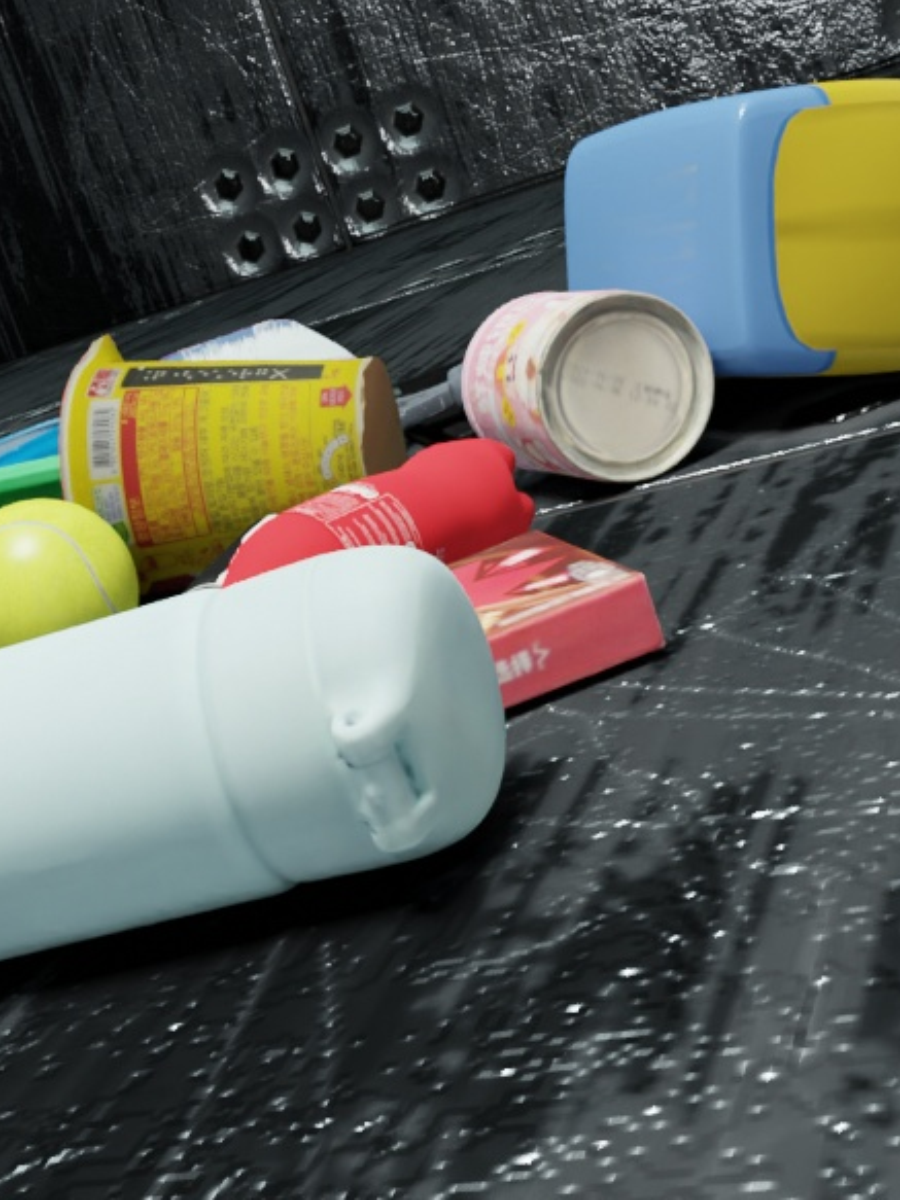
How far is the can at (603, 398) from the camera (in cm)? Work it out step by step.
Edges: (459, 387), (715, 387)
Actual size ~ 9.1 cm
Apparent size = 715 - 459 = 256 px
Focal length ~ 1890 px
Distance from the camera = focal length * actual size / apparent size = 1890 * 9.1 / 256 = 67.2 cm
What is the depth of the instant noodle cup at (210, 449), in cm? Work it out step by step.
Edges: (59, 457), (405, 457)
Actual size ~ 13.0 cm
Apparent size = 405 - 59 = 346 px
Distance from the camera = focal length * actual size / apparent size = 1890 * 13.0 / 346 = 71.0 cm
